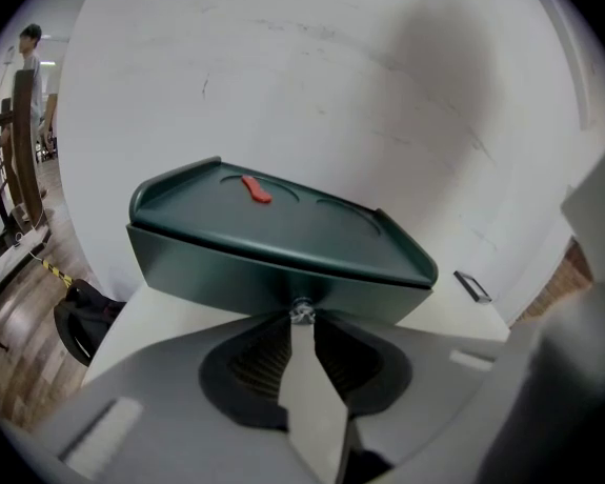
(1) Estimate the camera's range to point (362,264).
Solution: It's roughly 11.2 centimeters from the lens.
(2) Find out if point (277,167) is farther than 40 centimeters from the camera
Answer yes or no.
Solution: no
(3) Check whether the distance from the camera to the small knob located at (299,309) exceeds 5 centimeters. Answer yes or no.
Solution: yes
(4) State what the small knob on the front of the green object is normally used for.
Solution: Gripping and pulling it open
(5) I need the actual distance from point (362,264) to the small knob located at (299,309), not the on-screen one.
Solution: About 5.5 centimeters apart.
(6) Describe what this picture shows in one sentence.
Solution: A gripper reaches toward a dark green box-like object with a small red item on its top, set on a white surface against a white wall.
